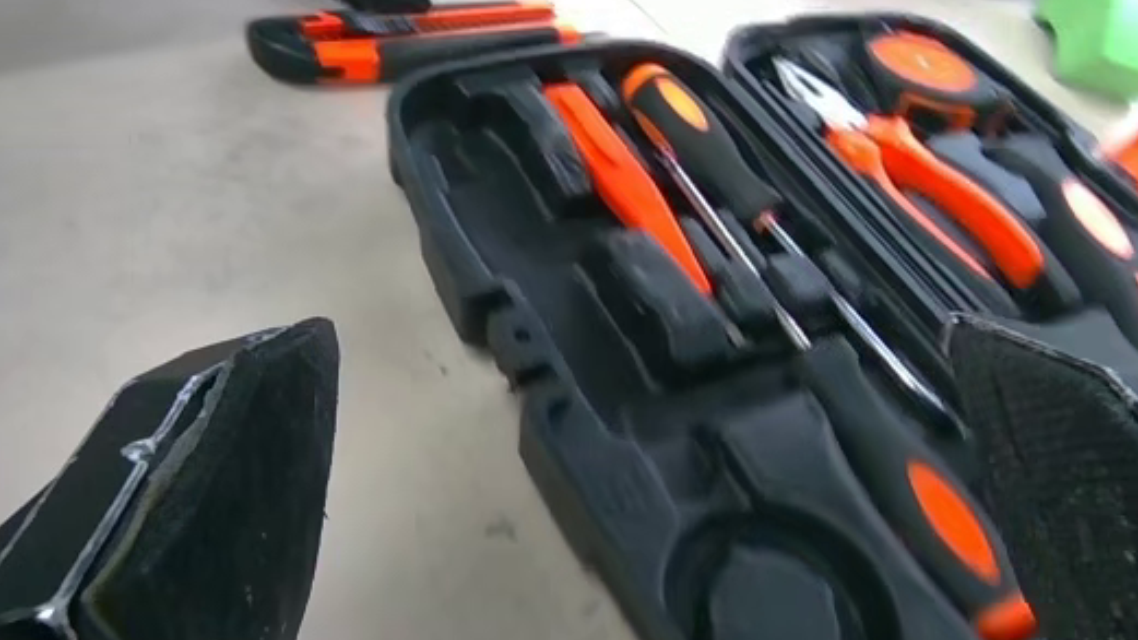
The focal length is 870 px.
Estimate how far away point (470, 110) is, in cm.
31.2
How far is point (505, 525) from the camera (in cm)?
22.8
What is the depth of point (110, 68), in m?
0.315
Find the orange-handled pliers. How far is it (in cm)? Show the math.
Location: (879, 145)
Edge pixels: (775, 58), (1036, 280)
Apparent span = √((1036 - 775)² + (280 - 58)²) = 343 px
Physical span ≈ 13.2 cm
Distance = focal length · physical span / apparent span = 870 · 13.2 / 343 = 33.5 cm
